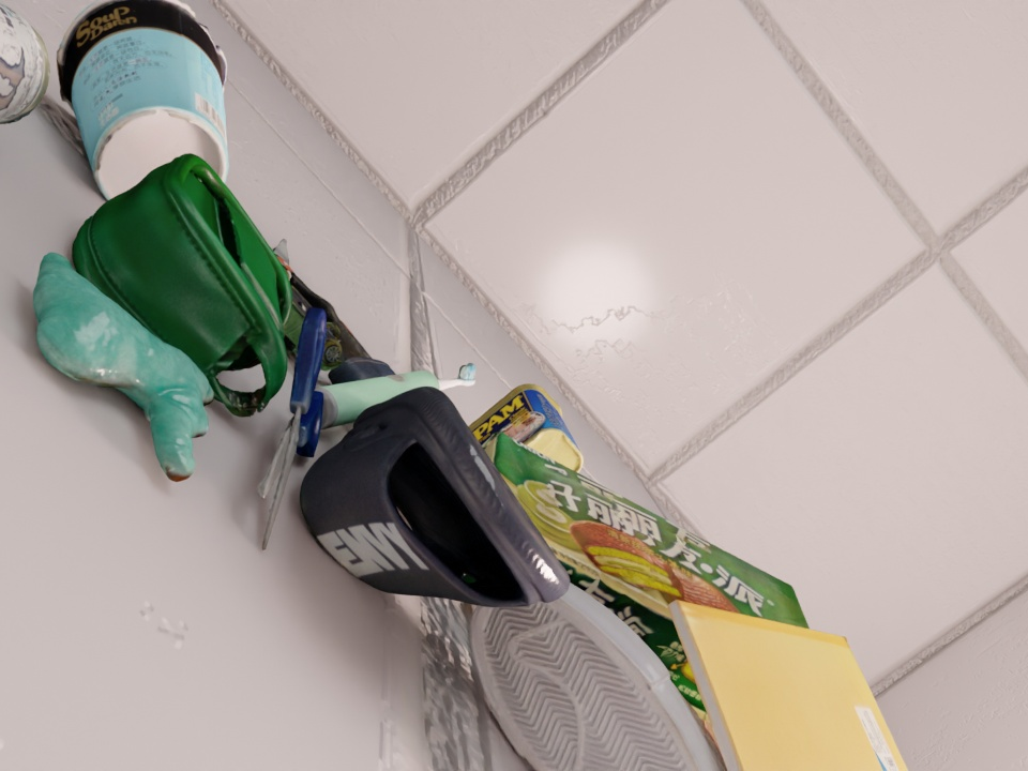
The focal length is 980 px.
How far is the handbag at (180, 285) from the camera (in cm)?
51.1
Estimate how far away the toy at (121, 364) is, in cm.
39.8
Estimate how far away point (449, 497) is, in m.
0.46
